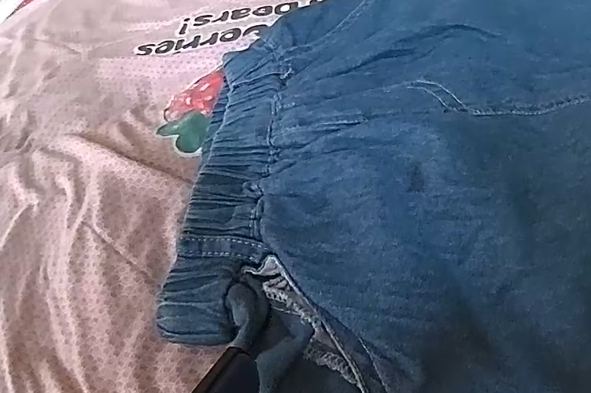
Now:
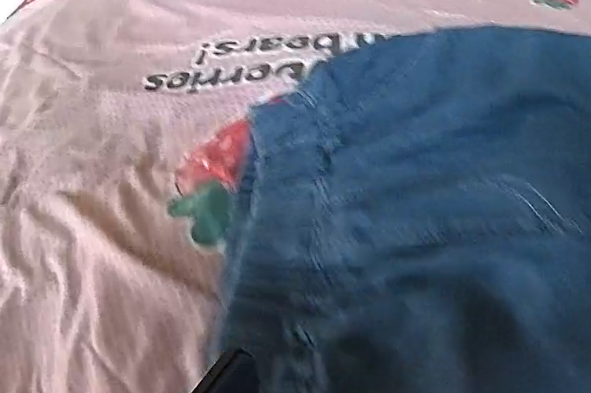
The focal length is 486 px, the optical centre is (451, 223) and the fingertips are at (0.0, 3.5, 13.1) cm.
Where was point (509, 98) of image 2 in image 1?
[430, 30]
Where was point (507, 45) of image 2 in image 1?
out of view
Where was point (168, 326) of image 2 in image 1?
[155, 207]
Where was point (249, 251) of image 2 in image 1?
[218, 144]
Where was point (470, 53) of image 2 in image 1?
[401, 2]
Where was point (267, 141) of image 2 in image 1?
[236, 77]
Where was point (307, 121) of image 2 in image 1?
[268, 60]
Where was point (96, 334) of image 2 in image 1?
[97, 217]
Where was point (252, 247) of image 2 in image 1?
[220, 140]
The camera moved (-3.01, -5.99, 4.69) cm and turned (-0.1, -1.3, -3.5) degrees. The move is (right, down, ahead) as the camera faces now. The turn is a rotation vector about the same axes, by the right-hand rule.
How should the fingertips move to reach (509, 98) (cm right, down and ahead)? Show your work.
Match in image 1: (430, 30)
Lens distortion: too large to triangulate
Estimated depth: about 24.8 cm
Right of the camera: about 3.0 cm
Down from the camera: about -6.6 cm
From the fingertips = (right, down, depth) - fingertips = (3.0, -6.6, 24.8) - (0.0, 3.5, 13.1) = (3.0, -10.1, 11.7) cm
If I closed now, would that point be between the fingertips? no
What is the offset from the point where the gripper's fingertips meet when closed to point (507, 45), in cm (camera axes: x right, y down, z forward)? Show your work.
Match in image 1: out of view, so can't triangulate
Estimated depth: about 28.6 cm
Right of the camera: about 3.5 cm
Down from the camera: about -11.1 cm
From the fingertips = (right, down, depth) - fingertips = (3.5, -11.1, 28.6) - (0.0, 3.5, 13.1) = (3.5, -14.6, 15.5) cm
If I closed now, would that point be between the fingertips? no
